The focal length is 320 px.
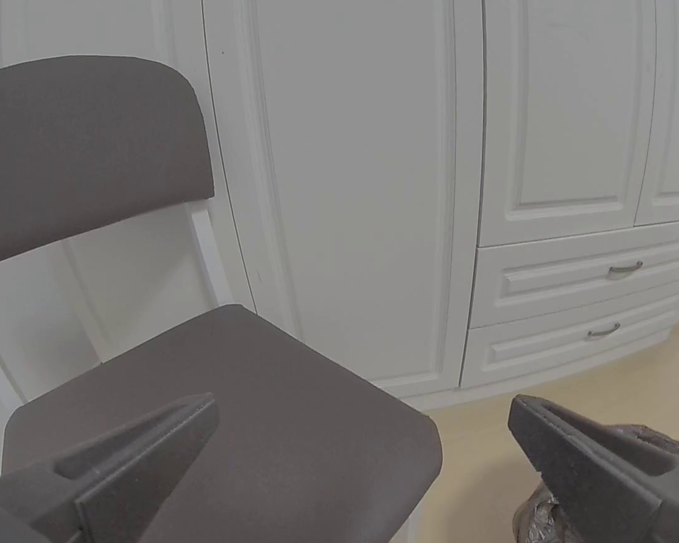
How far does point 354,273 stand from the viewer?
547mm

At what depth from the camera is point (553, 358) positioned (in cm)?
69.4

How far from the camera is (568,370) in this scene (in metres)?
0.736

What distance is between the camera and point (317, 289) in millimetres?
559

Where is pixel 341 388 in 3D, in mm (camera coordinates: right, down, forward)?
(1, 117, 315)

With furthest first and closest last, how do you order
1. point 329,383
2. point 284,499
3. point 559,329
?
point 559,329, point 329,383, point 284,499

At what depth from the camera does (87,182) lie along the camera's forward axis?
1.006ft

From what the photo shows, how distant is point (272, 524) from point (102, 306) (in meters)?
0.554

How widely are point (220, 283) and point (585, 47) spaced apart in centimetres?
71.0

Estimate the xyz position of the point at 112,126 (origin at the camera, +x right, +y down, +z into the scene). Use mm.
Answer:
(-269, -163, 312)

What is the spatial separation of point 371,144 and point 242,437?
15.73 inches

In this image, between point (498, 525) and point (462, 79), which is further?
point (498, 525)

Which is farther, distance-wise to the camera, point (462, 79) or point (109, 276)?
point (109, 276)

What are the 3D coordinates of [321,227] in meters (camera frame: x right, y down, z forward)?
(-0.029, -0.070, 0.504)

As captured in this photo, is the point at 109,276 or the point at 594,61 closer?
the point at 594,61

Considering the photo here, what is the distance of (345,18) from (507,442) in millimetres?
880

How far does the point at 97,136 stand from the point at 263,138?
220 millimetres

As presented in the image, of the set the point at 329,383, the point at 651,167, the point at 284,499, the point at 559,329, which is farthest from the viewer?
the point at 559,329

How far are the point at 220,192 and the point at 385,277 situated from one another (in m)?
0.304

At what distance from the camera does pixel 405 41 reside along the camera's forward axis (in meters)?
0.375

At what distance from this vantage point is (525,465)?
57.9cm

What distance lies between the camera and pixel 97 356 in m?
0.608

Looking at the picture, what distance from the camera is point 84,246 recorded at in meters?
0.497
